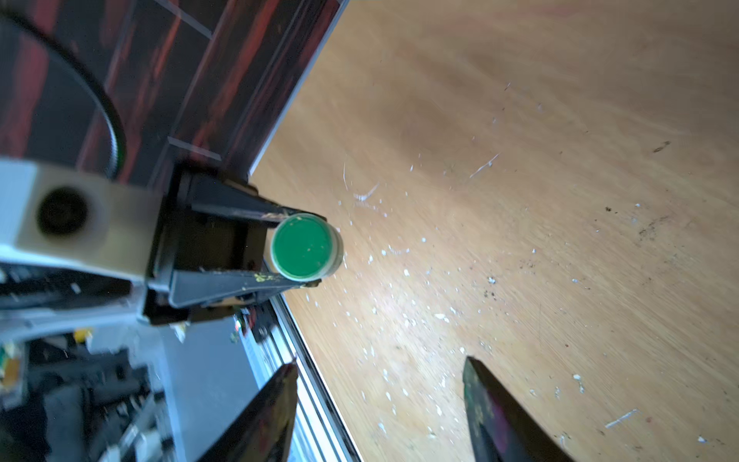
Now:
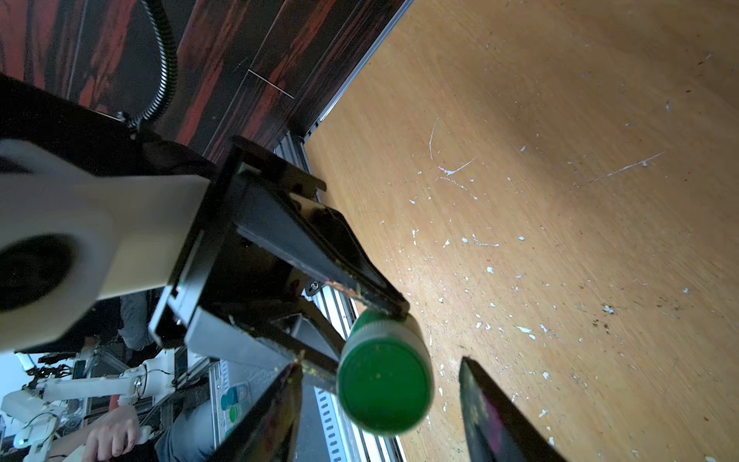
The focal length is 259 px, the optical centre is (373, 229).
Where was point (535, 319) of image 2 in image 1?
[446, 305]
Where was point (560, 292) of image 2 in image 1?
[458, 276]
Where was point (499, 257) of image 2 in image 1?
[411, 260]
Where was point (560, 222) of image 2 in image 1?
[446, 220]
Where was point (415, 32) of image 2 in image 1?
[318, 88]
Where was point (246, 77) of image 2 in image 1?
[167, 147]
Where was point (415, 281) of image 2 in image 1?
[351, 299]
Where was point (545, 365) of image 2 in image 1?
[460, 342]
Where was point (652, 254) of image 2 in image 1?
[509, 229]
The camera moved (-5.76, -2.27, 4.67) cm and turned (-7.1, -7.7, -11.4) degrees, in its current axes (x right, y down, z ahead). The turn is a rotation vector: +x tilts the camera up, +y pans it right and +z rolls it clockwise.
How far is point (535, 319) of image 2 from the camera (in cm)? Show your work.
Same point in image 1: (446, 305)
Lens distortion: small
Corrected for the turn = (446, 305) rotated by (7.1, 7.7, 11.4) degrees = (468, 290)
Parallax in x = 468 − 535 = -67 px
Pixels from centre = 468 − 373 = 95 px
Depth = (focal length × move right − pixels from centre × move ahead) ÷ parallax = (259 × (-5.76) − 95 × 4.67) ÷ (-67) = (-1491.84 − 443.65) ÷ (-67) = -1935.49 ÷ (-67) = 28.9 cm
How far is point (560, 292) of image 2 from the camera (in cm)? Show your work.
Same point in image 1: (458, 276)
Lens distortion: small
Corrected for the turn = (458, 276) rotated by (7.1, 7.7, 11.4) degrees = (488, 265)
Parallax in x = 488 − 560 = -72 px
Pixels from centre = 488 − 373 = 115 px
Depth = (focal length × move right − pixels from centre × move ahead) ÷ parallax = (259 × (-5.76) − 115 × 4.67) ÷ (-72) = (-1491.84 − 537.05) ÷ (-72) = -2028.89 ÷ (-72) = 28.2 cm
